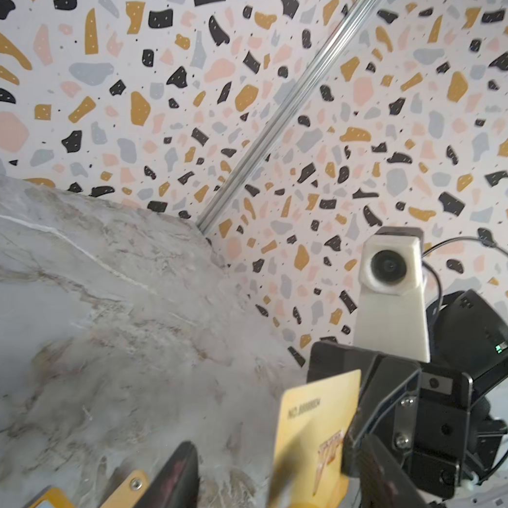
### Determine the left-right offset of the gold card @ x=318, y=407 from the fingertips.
Right 0.6 inches

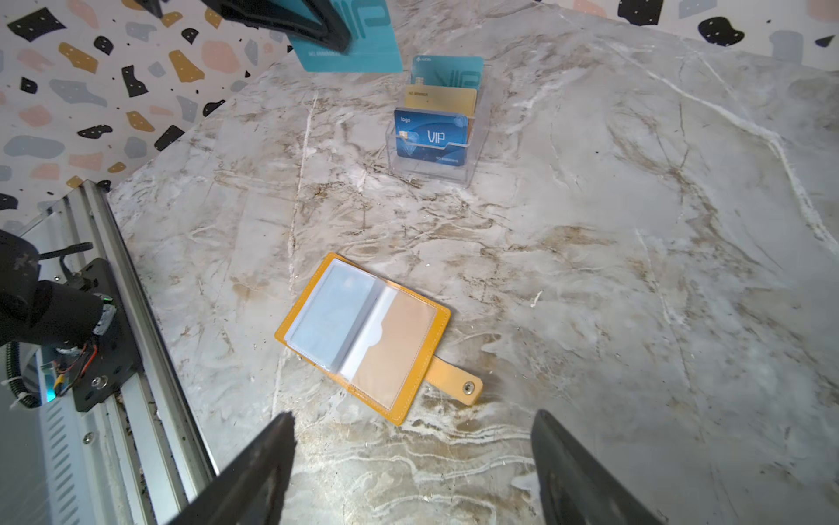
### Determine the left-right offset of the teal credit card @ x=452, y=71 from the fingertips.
Right 2.0 inches

